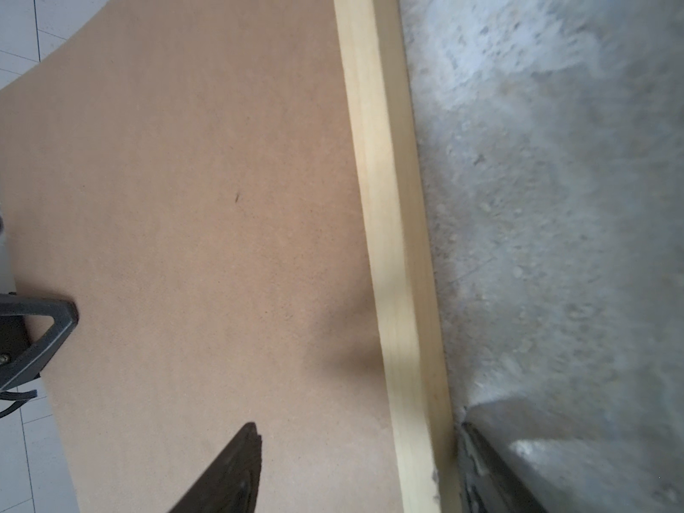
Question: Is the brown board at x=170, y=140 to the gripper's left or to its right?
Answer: Left

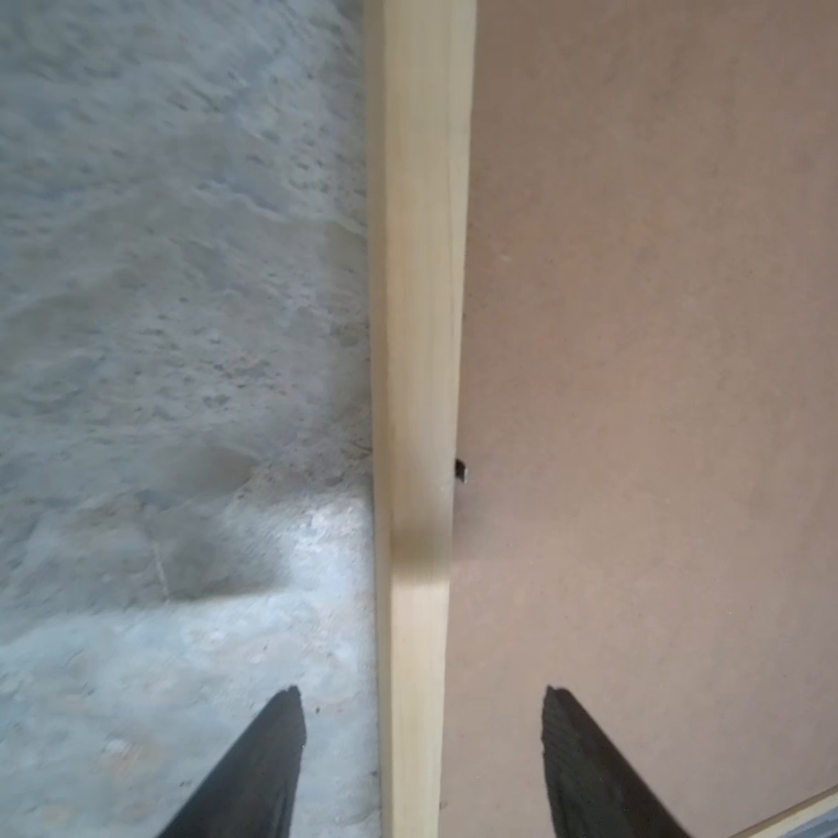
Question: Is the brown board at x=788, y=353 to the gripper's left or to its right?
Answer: Right

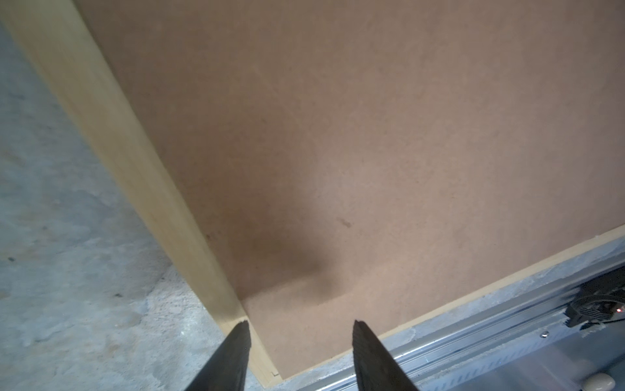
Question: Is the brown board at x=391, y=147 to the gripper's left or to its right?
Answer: Right

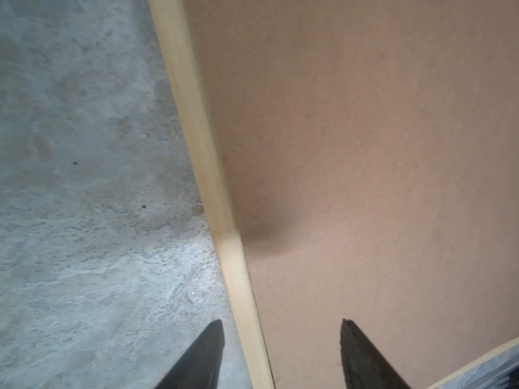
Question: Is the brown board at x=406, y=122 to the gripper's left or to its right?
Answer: Right

